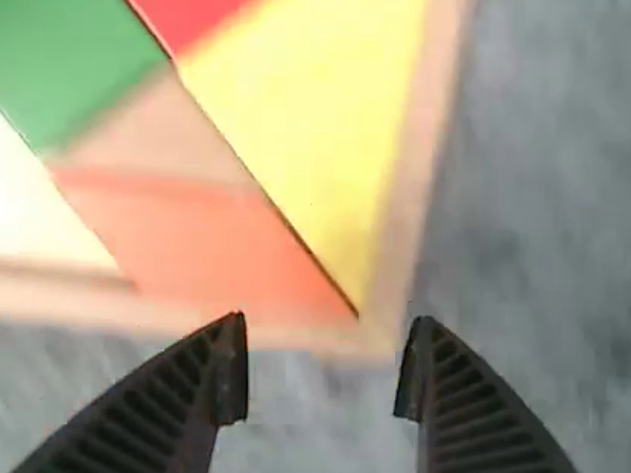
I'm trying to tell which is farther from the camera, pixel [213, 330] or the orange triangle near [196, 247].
the orange triangle near [196, 247]
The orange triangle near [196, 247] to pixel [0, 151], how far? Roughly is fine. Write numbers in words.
five centimetres
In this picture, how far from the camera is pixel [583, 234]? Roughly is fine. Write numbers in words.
sixteen centimetres
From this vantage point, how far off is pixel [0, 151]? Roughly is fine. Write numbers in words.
fifteen centimetres
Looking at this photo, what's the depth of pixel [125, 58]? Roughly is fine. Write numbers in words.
fifteen centimetres
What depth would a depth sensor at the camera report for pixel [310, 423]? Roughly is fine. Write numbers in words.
seventeen centimetres
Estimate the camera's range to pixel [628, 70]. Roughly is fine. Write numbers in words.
sixteen centimetres
